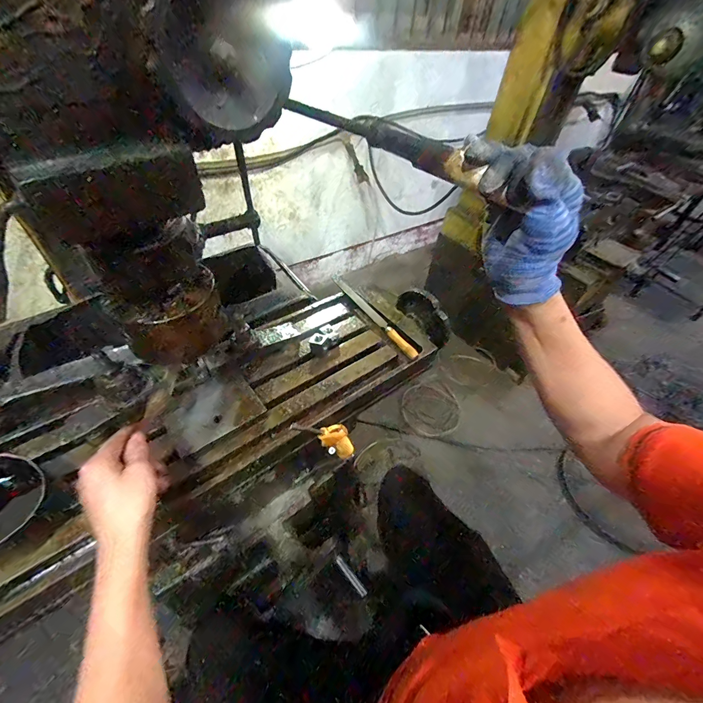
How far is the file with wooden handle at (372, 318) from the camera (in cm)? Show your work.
Edge pixels: (334, 278), (416, 358)
Physical size ≈ 23.1 cm
Size in pixels = √((416 - 334)² + (358 - 278)²) = 115 px
Focal length ≈ 340 px
Distance = focal length × physical size / size in pixels = 340 × 23.1 / 115 = 68.3 cm
